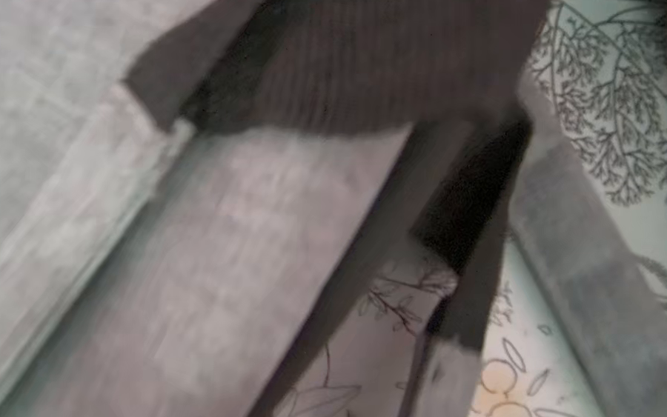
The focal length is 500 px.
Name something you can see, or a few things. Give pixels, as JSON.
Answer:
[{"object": "hanging black strap", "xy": [472, 210]}]

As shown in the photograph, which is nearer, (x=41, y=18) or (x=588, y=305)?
(x=41, y=18)

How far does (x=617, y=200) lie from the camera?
141mm

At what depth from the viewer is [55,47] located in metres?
0.067

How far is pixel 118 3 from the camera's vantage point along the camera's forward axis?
0.069 m

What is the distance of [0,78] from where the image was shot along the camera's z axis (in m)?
0.066

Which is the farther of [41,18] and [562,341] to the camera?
[562,341]

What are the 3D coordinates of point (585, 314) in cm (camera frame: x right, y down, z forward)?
(5.5, 2.2, 13.2)

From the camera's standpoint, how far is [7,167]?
0.066 metres

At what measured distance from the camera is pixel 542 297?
13.6 cm

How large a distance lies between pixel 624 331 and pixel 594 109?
5.0cm

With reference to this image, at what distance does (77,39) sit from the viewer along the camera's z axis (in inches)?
2.67

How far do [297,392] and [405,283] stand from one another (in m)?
0.036

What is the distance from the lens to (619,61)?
0.463 feet

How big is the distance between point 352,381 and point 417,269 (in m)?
0.030

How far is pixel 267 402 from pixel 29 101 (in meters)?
0.055

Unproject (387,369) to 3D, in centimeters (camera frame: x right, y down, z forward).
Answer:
(1.1, 3.5, 12.9)
